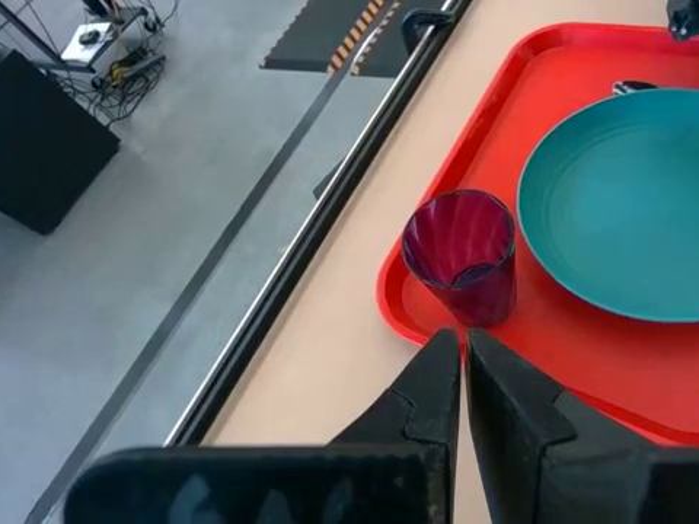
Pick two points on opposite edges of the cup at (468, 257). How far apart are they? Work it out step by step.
True size ≈ 8.4 cm
Edges: (404, 259), (514, 257)
Apparent size = √((514 - 404)² + (259 - 257)²) = 110 px
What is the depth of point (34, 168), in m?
2.119
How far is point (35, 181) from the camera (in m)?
2.131
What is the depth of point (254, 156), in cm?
206.7
